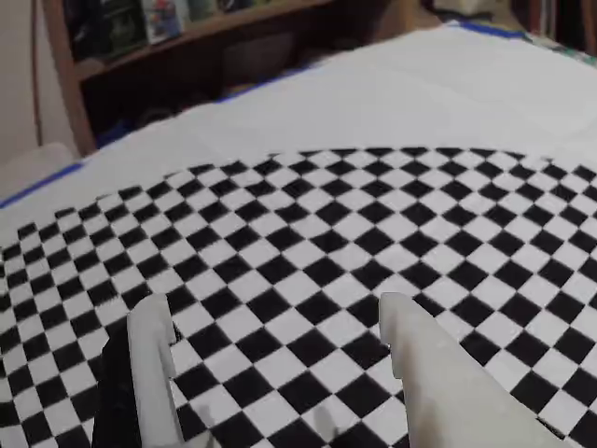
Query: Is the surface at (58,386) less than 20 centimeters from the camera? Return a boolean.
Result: false
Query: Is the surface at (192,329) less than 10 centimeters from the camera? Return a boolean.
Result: false
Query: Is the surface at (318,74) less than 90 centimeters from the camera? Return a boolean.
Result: true
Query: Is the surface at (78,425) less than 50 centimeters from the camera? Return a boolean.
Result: true
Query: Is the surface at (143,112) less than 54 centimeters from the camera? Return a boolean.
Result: false
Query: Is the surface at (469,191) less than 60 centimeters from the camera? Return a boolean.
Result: true
